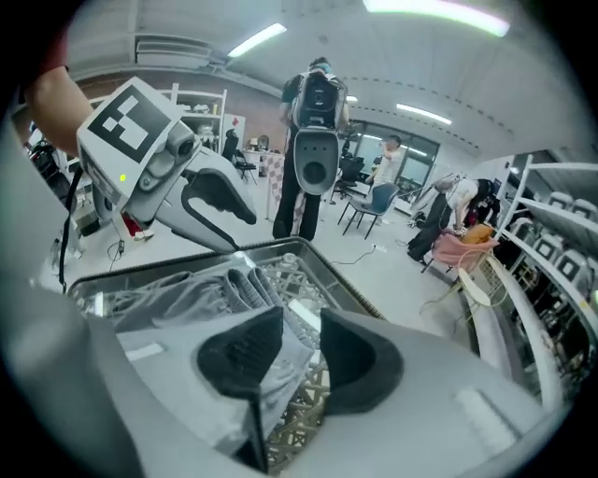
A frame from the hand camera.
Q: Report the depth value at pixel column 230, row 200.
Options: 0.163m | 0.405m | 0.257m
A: 0.163m
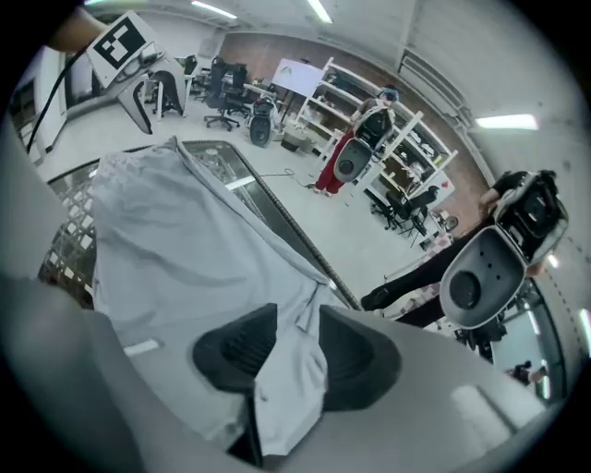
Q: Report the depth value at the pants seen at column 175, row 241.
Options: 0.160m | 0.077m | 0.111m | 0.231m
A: 0.160m
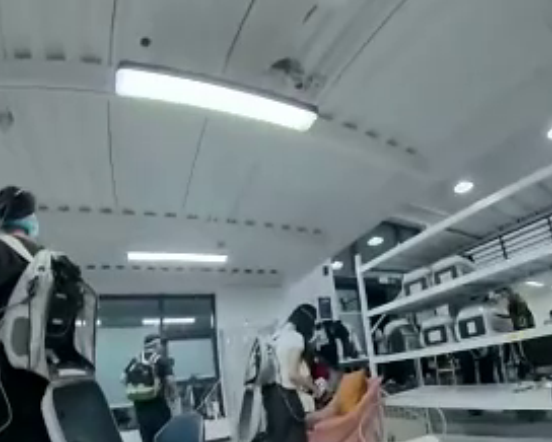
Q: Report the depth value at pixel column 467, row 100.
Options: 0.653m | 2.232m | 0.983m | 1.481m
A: 2.232m
